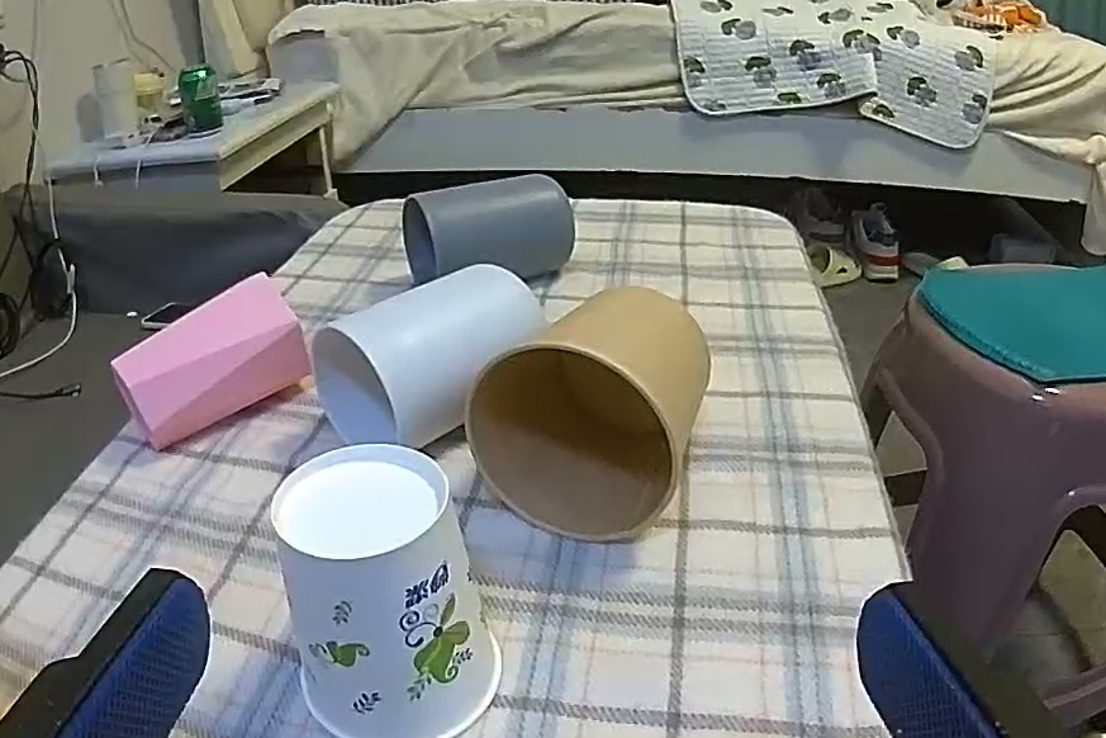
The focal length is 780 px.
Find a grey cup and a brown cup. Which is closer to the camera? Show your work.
Grey cup: at (512, 226), depth ≈ 49.6 cm
Brown cup: at (583, 414), depth ≈ 37.3 cm
Compare the depths: 37.3 < 49.6
Answer: brown cup
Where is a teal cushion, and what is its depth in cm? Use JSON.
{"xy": [1040, 322], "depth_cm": 54.2}
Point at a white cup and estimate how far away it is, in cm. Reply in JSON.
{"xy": [399, 661], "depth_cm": 21.4}
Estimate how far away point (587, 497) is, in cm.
33.1
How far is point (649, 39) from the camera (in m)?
1.466
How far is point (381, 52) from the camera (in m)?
1.538
